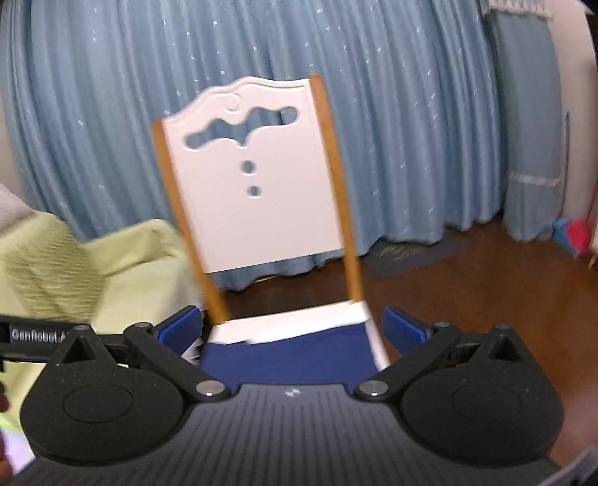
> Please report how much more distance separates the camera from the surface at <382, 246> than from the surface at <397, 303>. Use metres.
~0.407 m
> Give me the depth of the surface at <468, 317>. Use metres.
~0.983 m
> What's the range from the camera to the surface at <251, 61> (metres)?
~1.007 m
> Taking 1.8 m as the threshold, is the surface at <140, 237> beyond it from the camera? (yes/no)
No
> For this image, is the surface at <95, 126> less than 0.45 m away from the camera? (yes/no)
No
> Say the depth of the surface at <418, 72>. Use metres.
~1.087 m
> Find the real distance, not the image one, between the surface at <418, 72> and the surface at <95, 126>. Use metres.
~1.602 m
